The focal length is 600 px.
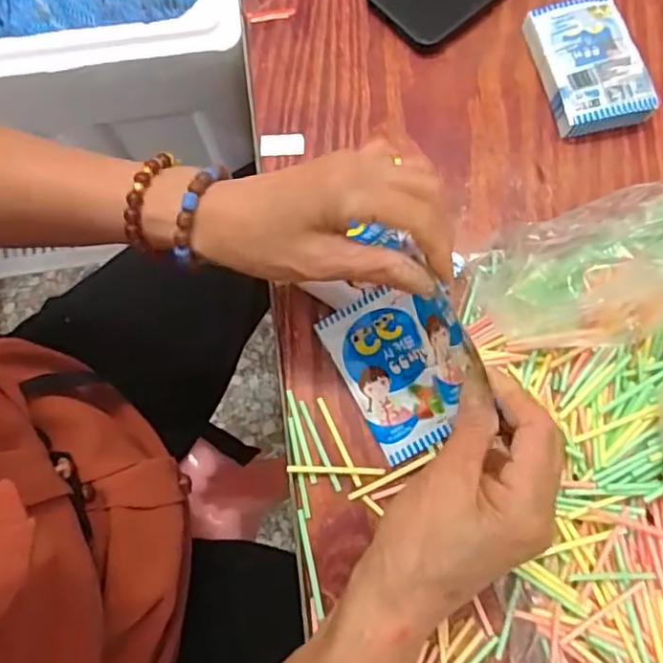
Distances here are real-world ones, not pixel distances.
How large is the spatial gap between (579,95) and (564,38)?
0.160 feet

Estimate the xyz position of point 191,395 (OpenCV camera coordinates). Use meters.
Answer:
(-0.135, 0.061, 0.603)

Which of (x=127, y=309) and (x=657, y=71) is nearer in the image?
(x=657, y=71)

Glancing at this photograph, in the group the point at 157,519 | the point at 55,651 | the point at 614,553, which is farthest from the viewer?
the point at 157,519

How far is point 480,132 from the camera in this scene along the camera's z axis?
0.446m

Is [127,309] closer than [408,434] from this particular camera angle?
No

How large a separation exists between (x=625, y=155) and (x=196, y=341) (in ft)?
1.396

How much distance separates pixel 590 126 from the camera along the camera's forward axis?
0.438 metres

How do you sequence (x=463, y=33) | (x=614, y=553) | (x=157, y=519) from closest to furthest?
1. (x=614, y=553)
2. (x=157, y=519)
3. (x=463, y=33)

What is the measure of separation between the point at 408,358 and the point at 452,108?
0.671ft

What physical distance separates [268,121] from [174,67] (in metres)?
0.100

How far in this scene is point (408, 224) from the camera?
28.7 cm

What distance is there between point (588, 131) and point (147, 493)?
0.414 metres

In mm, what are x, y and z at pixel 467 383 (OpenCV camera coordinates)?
(69, 26, 305)

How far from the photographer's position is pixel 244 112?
0.552 meters

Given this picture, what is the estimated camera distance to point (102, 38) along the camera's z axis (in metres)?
0.468

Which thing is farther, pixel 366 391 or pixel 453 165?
pixel 453 165

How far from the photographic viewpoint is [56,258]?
3.535 ft

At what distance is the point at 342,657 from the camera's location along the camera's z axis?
0.881 ft

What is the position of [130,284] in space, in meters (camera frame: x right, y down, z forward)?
(-0.196, -0.047, 0.602)

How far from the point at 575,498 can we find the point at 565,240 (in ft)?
0.515

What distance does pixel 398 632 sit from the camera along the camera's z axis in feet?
0.881

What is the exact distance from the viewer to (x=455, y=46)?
463 millimetres
